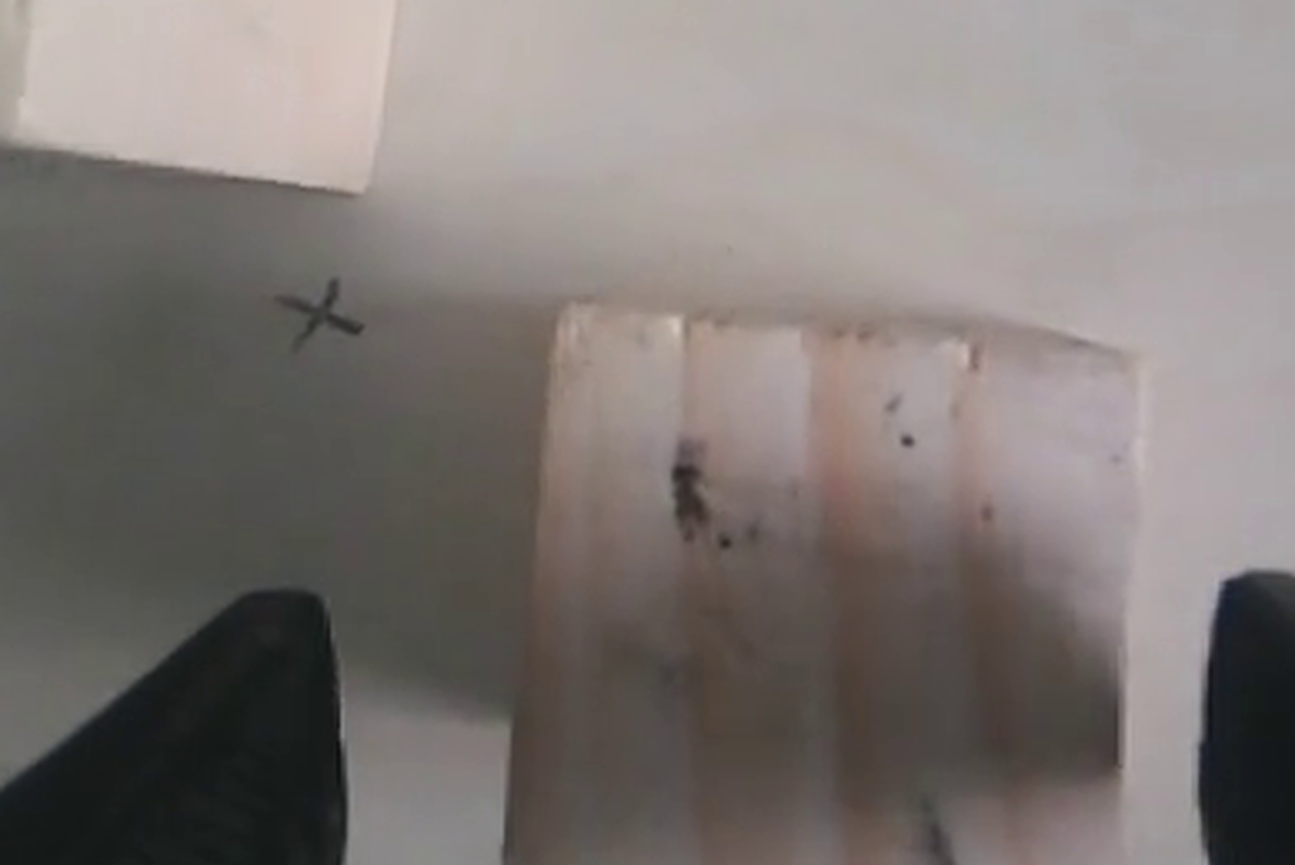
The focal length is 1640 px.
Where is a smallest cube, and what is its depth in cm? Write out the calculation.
Position in the image: (819, 719)
Edge pixels: (533, 603), (1118, 662)
Size in the image = √((1118 - 533)² + (662 - 603)²) = 588 px
Actual size ≈ 4.8 cm
Depth = focal length × actual size / size in the image = 1640 × 4.8 / 588 = 13.4 cm
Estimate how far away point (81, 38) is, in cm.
11.5
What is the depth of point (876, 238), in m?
0.185
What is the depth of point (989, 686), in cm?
13.3
